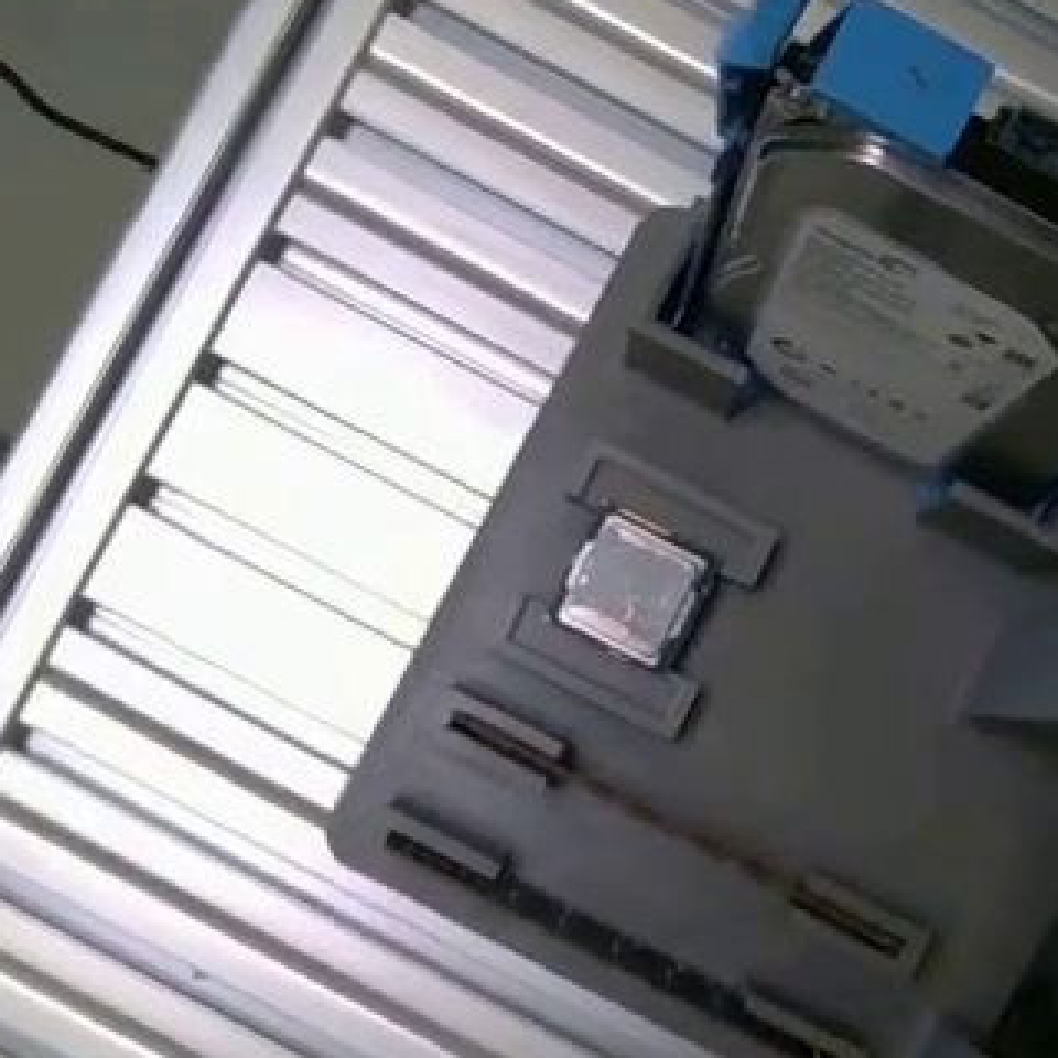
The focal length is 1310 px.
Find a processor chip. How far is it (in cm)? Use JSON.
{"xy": [633, 590], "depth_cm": 35.3}
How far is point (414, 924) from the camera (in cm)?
37.3
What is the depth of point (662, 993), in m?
0.361
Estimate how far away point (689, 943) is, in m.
0.365
